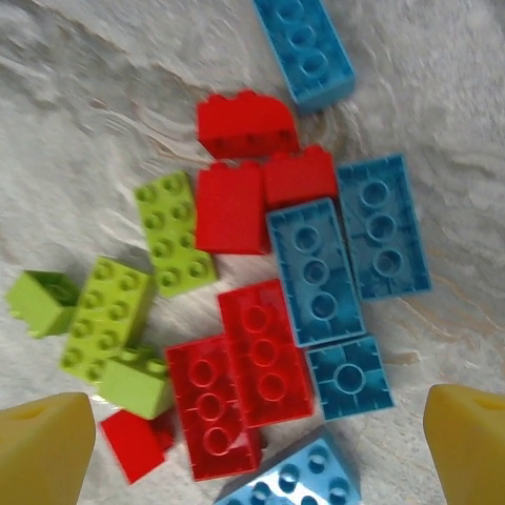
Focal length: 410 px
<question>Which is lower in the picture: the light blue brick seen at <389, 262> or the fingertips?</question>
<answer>the fingertips</answer>
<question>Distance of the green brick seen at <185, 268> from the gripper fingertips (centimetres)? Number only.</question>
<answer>12.8</answer>
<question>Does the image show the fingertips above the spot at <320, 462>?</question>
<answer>yes</answer>
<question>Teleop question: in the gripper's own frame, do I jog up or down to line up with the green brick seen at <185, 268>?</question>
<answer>down</answer>
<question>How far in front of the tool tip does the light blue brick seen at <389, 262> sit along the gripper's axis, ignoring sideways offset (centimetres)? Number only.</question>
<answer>9.7</answer>
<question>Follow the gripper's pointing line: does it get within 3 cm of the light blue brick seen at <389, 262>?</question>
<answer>no</answer>
